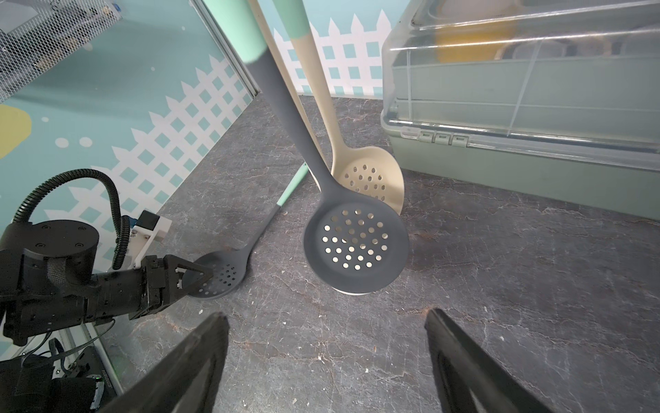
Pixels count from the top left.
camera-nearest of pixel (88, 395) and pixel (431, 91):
pixel (431, 91)
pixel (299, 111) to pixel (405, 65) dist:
201mm
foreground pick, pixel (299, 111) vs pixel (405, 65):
pixel (299, 111)
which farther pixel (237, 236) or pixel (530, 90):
pixel (237, 236)
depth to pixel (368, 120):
536mm
